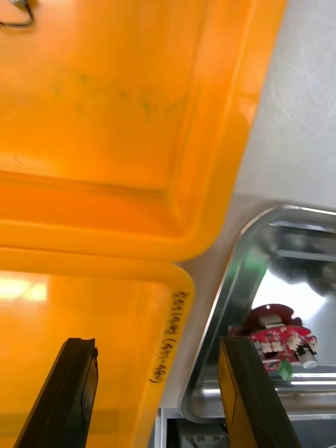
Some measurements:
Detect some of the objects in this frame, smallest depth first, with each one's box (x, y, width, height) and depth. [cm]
1. black wire: [0, 0, 34, 28], 15.7 cm
2. orange plastic tray: [0, 0, 285, 260], 18.8 cm
3. metal tray: [181, 206, 155, 216], 25.4 cm
4. orange plastic tray: [0, 248, 193, 200], 25.8 cm
5. red circuit board: [249, 325, 68, 46], 28.0 cm

